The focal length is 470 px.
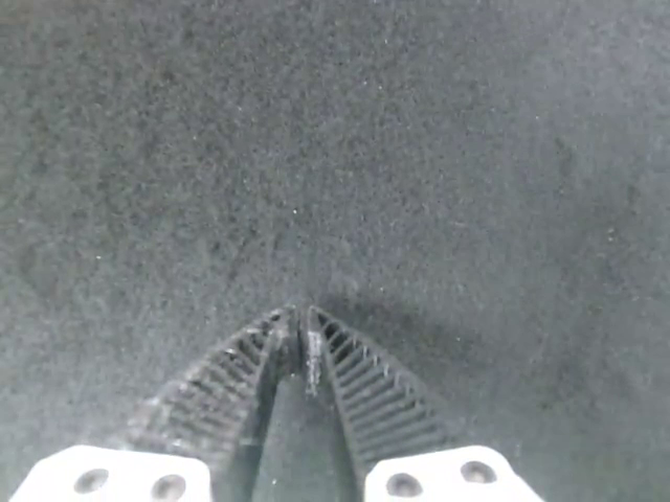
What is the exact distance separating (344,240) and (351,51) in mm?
56

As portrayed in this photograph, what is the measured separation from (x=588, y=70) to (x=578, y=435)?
0.11 metres

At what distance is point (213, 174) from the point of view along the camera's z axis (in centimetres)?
13.4

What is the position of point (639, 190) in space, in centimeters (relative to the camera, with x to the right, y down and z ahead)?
(9.3, -1.6, 14.3)

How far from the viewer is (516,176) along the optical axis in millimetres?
141

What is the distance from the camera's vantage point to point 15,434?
0.13 meters

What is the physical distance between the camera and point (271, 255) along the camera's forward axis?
13.4 centimetres

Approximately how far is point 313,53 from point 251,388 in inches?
3.80

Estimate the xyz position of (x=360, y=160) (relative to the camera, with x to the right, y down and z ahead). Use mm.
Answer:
(9, -24, 138)

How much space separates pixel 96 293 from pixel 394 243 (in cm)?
8.3

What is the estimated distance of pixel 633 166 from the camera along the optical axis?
144mm

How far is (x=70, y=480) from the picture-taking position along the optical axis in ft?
0.23

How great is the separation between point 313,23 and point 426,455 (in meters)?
0.12

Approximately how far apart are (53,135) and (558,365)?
15.6 cm

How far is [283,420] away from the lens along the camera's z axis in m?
0.13

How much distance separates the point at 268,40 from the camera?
13.9cm

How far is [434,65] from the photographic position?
142mm

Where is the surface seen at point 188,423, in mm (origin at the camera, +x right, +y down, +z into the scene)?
(-25, 32, 84)
